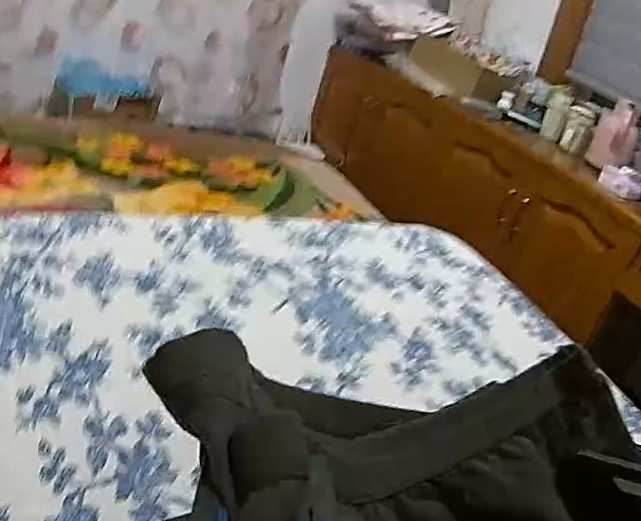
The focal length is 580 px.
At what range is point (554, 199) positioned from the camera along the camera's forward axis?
1.47 m

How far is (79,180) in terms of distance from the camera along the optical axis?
3.497 feet

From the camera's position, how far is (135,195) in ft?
3.53

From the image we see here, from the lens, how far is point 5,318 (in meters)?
0.29

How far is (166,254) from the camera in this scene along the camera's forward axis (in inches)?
15.44

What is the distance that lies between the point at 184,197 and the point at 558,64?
1456mm

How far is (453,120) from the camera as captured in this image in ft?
5.77

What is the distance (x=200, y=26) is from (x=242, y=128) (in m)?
0.44

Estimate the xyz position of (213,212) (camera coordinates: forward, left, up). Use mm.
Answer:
(1108, 201, 94)

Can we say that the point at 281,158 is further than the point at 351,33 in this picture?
No

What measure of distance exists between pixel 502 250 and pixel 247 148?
75.2cm

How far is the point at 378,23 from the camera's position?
1.99m

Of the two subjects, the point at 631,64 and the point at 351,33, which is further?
the point at 351,33

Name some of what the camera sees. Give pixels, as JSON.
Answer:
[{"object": "black fabric pants", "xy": [470, 484]}]

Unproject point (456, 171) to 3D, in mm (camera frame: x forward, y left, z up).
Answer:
(1756, -416, 277)

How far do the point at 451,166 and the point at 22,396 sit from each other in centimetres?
165.9

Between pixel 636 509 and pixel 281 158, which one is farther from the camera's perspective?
pixel 281 158

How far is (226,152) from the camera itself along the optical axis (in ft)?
4.78
